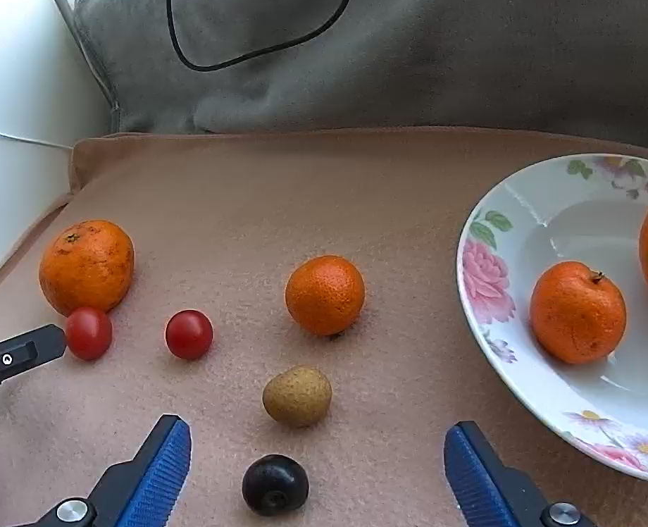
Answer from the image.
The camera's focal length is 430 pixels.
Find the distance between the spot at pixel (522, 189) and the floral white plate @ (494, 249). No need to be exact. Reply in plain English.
Straight-line distance, the spot at pixel (522, 189) to the floral white plate @ (494, 249): 44mm.

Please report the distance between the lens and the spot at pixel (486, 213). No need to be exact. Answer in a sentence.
The picture puts the spot at pixel (486, 213) at a depth of 192mm.

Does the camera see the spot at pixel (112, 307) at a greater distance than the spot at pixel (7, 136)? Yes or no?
No

